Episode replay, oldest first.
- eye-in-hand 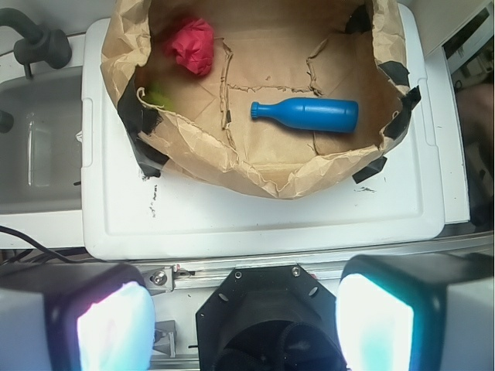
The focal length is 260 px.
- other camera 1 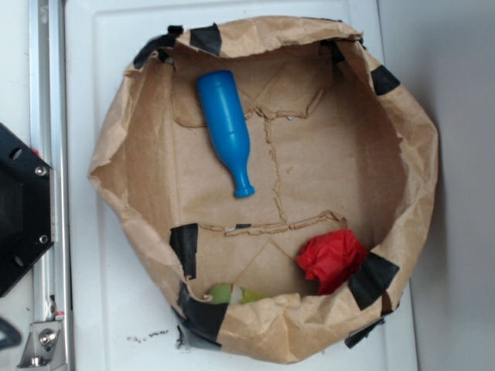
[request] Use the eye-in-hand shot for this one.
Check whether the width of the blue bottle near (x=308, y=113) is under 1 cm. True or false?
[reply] false
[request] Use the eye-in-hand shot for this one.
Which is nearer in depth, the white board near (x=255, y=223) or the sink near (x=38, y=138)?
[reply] white board
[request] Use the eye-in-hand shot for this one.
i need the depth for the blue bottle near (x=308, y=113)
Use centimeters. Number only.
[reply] 26.4
